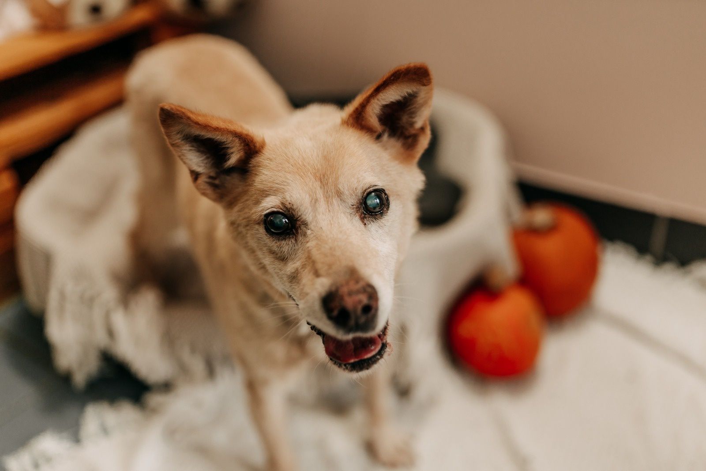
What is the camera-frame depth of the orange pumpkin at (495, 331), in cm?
70.0
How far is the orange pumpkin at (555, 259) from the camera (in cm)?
75.1
